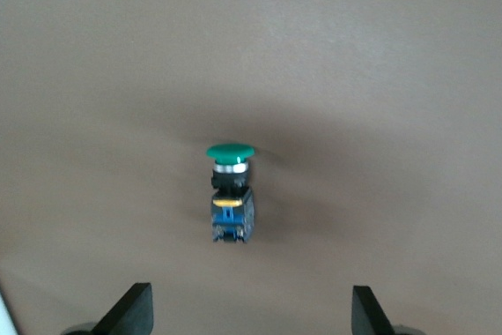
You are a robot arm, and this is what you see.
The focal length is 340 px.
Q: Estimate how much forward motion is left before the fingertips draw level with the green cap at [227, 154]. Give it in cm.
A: 11.2 centimeters
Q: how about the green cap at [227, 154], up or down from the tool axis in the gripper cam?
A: Up
